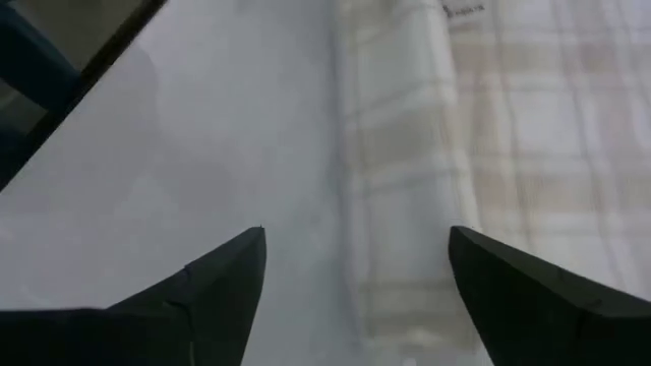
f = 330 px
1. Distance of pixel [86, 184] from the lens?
approximately 178 millimeters
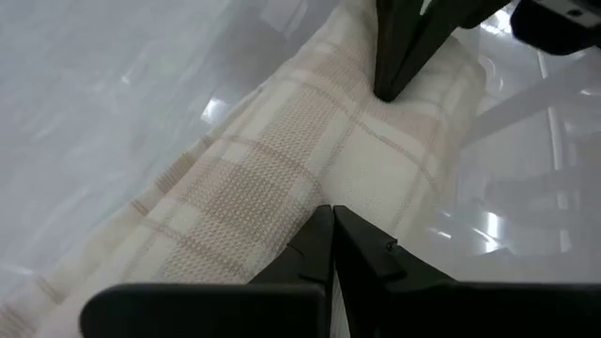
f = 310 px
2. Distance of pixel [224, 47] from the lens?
approximately 168 millimeters
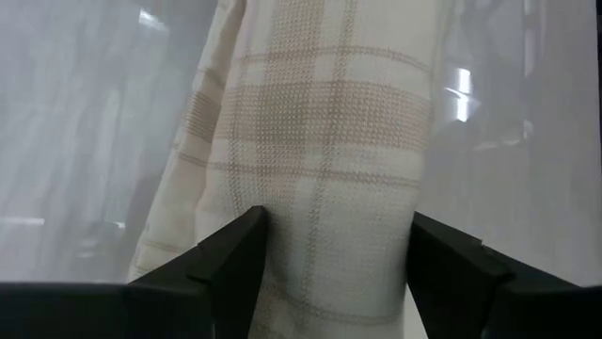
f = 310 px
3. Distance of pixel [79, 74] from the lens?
approximately 124 millimeters
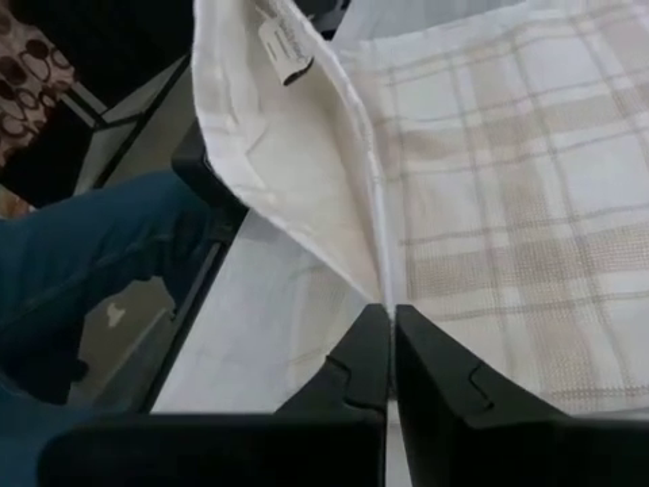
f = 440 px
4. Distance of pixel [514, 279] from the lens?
approximately 180 millimeters
